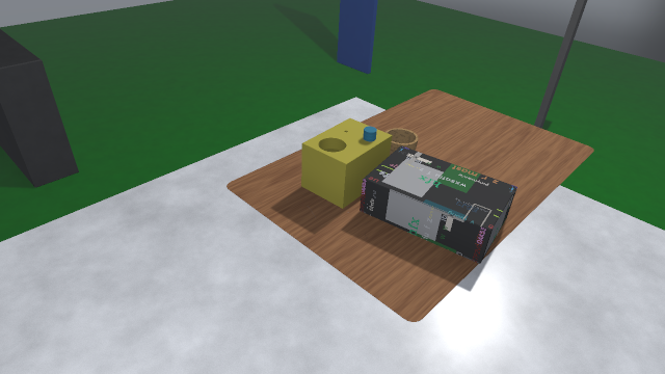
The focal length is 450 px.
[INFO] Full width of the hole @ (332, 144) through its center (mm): 36
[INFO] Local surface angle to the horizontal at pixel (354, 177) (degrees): 90
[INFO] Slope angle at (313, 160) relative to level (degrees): 90
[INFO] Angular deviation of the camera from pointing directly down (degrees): 55
